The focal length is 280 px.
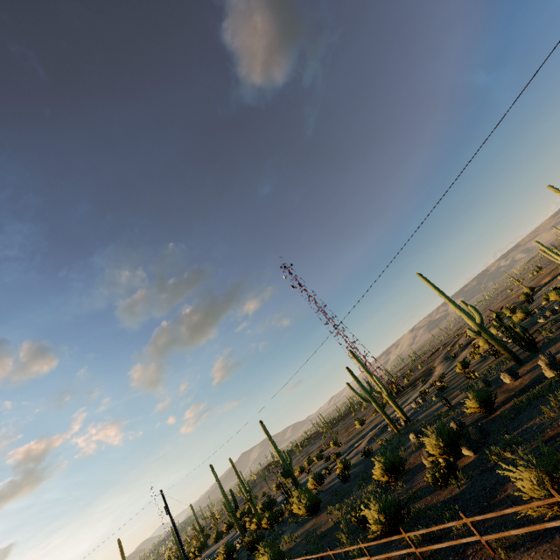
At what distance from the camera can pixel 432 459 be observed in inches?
625

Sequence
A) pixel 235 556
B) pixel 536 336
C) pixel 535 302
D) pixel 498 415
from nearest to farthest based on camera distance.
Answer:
pixel 498 415 → pixel 536 336 → pixel 235 556 → pixel 535 302

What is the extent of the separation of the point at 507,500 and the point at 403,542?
4453 millimetres

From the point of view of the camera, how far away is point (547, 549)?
636 cm

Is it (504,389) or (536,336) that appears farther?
(536,336)

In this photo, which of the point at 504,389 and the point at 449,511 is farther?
the point at 504,389

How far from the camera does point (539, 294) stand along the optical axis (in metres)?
62.1

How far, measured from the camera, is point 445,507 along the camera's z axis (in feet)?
36.8

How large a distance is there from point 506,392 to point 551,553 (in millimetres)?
15961

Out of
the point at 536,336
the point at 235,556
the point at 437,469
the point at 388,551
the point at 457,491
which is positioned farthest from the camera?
the point at 235,556

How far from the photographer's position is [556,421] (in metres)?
11.2

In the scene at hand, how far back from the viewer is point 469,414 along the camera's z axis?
1980 centimetres

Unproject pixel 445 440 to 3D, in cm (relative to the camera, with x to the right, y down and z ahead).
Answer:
(861, 834, 1454)

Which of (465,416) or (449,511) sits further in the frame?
(465,416)

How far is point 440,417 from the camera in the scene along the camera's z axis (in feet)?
80.8

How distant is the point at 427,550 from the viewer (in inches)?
371

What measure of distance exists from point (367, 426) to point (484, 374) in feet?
136

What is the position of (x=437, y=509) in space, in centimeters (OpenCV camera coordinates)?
(644, 941, 1148)

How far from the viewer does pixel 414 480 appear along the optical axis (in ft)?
52.5

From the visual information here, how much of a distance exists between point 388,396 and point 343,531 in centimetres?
1906

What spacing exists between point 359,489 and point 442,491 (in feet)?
37.0

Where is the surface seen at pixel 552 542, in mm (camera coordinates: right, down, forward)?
(6297, 6054, 6469)

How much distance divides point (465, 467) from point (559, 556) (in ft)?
27.1
